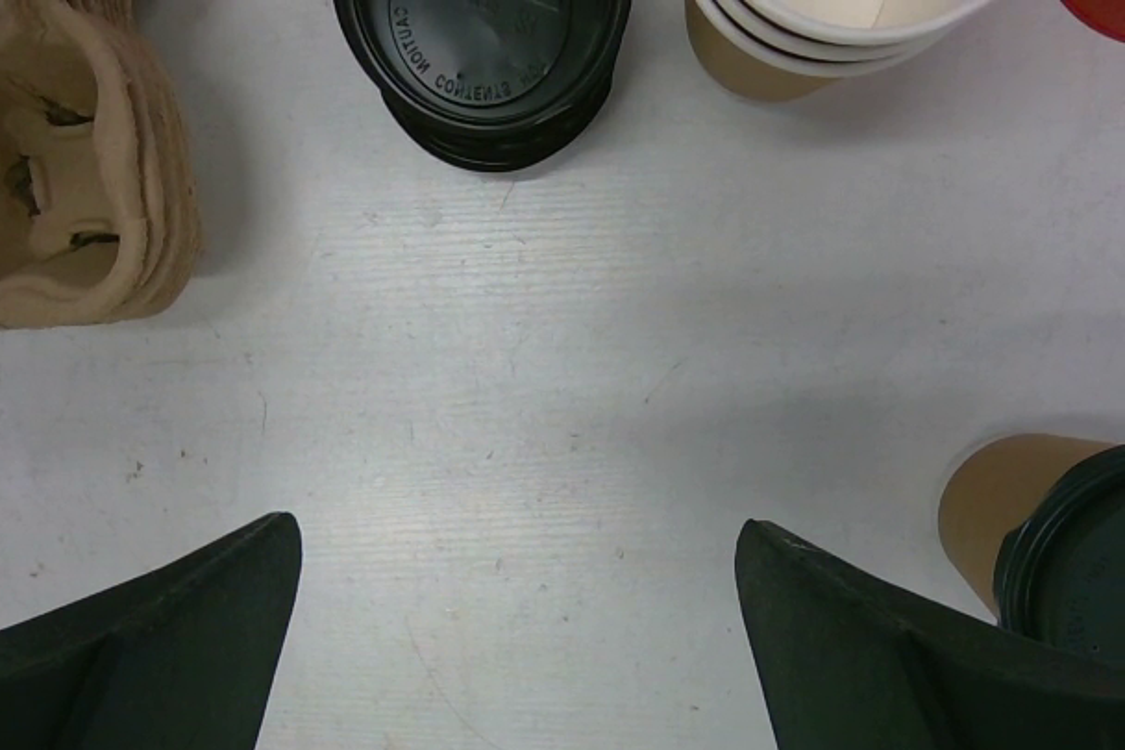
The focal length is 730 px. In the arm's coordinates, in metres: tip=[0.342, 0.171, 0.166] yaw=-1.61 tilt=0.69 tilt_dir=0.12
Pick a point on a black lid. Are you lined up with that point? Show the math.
Black lid: pixel (493, 84)
Spot straight below the gripper: (569, 414)
Offset right in the picture ≈ -0.024 m
Offset up in the picture ≈ 0.117 m
Picture right, in the arm's axes = (cos(yaw), sin(yaw)) = (cos(-1.61), sin(-1.61)) = (-0.039, -0.999)
Picture up, in the arm's axes = (-sin(yaw), cos(yaw)) = (0.999, -0.039)
Move = offset right × picture right + offset up × picture up = -0.024 × (-0.039, -0.999) + 0.117 × (0.999, -0.039) = (0.118, 0.019) m
New position = tip + move = (0.342, 0.171) + (0.118, 0.019) = (0.460, 0.190) m
Distance to move = √(0.118² + 0.019²) = 0.120 m
Lined up (within 0.02 m)? 0.120 ≥ 0.02, so no
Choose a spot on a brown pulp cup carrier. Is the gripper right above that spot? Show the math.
Brown pulp cup carrier: pixel (71, 217)
Spot straight below the gripper: (569, 414)
Offset right in the picture ≈ -0.195 m
Offset up in the picture ≈ 0.078 m
Picture right, in the arm's axes = (cos(yaw), sin(yaw)) = (cos(-1.61), sin(-1.61)) = (-0.039, -0.999)
Picture up, in the arm's axes = (-sin(yaw), cos(yaw)) = (0.999, -0.039)
Move = offset right × picture right + offset up × picture up = -0.195 × (-0.039, -0.999) + 0.078 × (0.999, -0.039) = (0.086, 0.192) m
New position = tip + move = (0.342, 0.171) + (0.086, 0.192) = (0.428, 0.363) m
Distance to move = √(0.086² + 0.192²) = 0.210 m
Lined up (within 0.02 m)? 0.210 ≥ 0.02, so no
